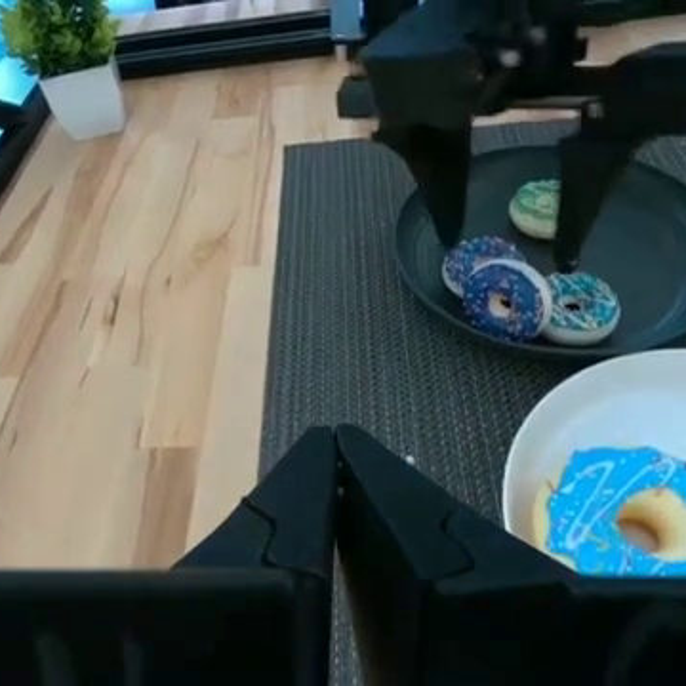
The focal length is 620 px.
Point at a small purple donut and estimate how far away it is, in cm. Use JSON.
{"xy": [507, 294], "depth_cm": 33.4}
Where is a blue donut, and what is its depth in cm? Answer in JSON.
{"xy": [612, 475], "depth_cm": 26.4}
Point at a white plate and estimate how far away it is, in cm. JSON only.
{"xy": [681, 401], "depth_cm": 30.8}
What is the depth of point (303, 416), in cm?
34.9
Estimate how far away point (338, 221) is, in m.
0.460
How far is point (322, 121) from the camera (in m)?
0.560
